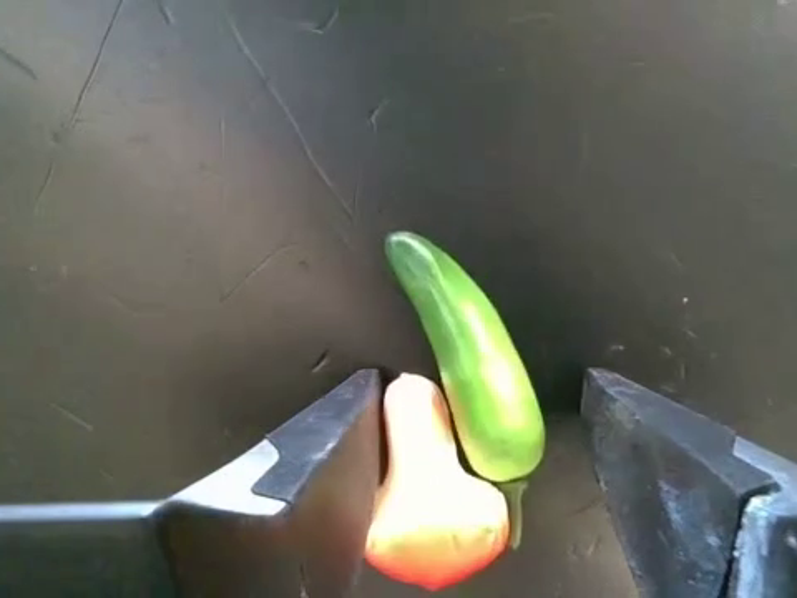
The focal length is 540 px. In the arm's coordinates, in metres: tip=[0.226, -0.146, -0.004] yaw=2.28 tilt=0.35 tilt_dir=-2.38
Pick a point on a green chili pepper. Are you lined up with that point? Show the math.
Green chili pepper: pixel (465, 352)
Where the gripper would land: (490, 394)
Gap right in the picture ~ -0.006 m
Gap up in the picture ~ 0.009 m
Picture right, in the arm's axes = (cos(yaw), sin(yaw)) = (cos(2.28), sin(2.28)) = (-0.651, 0.759)
Picture up, in the arm's axes = (-sin(yaw), cos(yaw)) = (-0.759, -0.651)
Move = gap right * picture right + gap up * picture up = -0.006 * (-0.651, 0.759) + 0.009 * (-0.759, -0.651) = (-0.003, -0.010) m
Target = tip + move = (0.226, -0.146) + (-0.003, -0.010) = (0.223, -0.156) m
Distance to move = sqrt((-0.003)**2 + (-0.010)**2) = 0.010 m
Lined up (within 0.02 m)? 0.010 < 0.02, so yes
